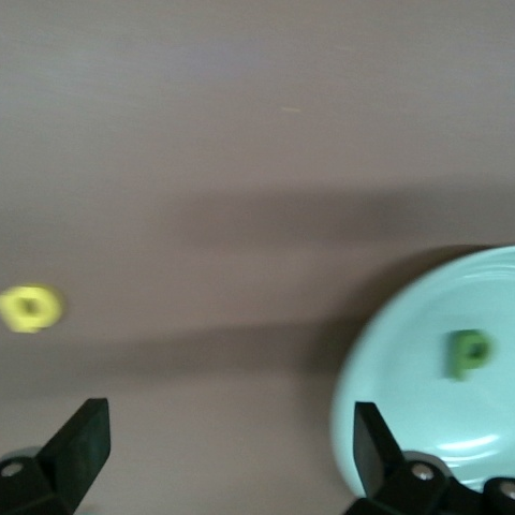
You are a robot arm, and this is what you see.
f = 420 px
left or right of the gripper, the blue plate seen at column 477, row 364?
Right
